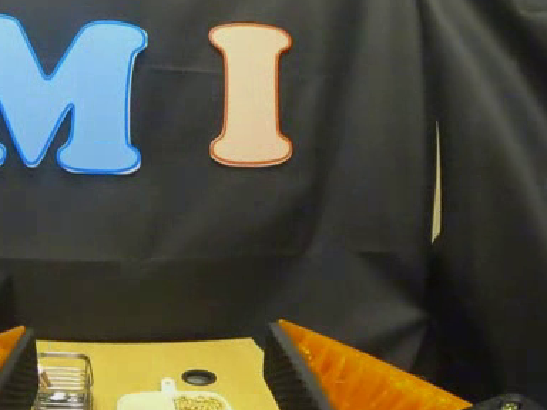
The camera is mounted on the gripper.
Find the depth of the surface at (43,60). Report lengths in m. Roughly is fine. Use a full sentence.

In camera coordinates, the surface at (43,60) has a depth of 0.62 m.

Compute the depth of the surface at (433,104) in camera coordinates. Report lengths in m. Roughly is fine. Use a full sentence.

In camera coordinates, the surface at (433,104) has a depth of 0.90 m.

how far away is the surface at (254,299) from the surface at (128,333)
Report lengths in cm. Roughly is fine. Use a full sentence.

The distance from the surface at (128,333) to the surface at (254,299) is 23 cm.

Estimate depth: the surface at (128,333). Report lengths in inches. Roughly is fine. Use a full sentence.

The distance from the camera to the surface at (128,333) is 29 in.

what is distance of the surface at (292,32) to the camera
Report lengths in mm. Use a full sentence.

From the viewpoint of this photo, the surface at (292,32) is 797 mm away.

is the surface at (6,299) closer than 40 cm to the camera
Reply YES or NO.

NO.

